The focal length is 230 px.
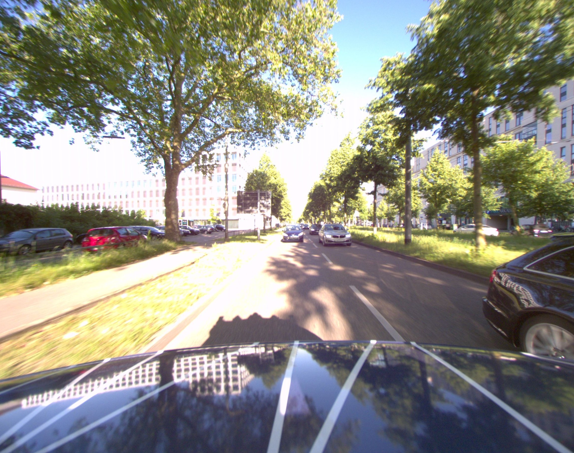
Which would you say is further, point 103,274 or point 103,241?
point 103,241

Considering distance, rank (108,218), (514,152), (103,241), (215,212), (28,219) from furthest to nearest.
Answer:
1. (215,212)
2. (108,218)
3. (28,219)
4. (514,152)
5. (103,241)

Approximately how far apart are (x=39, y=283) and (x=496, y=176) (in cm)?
2601

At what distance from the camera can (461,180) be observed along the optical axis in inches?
944

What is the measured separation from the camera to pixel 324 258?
1014cm

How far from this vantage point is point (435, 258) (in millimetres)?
7784

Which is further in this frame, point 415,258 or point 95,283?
point 415,258

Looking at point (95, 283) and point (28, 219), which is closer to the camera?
point (95, 283)

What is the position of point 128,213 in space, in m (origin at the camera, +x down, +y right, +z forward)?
(-2.26, -28.30, 42.14)

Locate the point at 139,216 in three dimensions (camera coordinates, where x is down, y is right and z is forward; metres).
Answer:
(-1.75, -25.94, 41.35)

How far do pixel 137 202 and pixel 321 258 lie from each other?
90.8m

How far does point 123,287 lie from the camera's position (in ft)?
17.9

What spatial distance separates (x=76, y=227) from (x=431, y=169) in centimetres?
3709

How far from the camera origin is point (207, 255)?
998cm

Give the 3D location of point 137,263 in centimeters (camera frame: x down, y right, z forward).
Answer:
(140, -560, 882)

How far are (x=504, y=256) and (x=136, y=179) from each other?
9837cm

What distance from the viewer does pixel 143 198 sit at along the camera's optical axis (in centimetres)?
8120

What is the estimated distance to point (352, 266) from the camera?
8175 mm

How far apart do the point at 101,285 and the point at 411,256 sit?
9.99 meters

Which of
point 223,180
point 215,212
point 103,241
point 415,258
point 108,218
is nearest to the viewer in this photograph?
point 415,258

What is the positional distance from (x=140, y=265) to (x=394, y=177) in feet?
48.1

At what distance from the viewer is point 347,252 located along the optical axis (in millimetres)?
11955

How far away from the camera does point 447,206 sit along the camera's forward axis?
37418 millimetres
